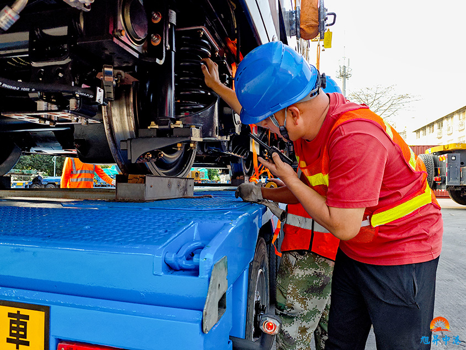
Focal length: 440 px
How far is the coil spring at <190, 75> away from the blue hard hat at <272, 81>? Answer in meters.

0.75 m

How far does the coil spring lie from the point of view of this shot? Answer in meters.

2.07 m

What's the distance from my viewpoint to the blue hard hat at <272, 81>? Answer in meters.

1.41 m

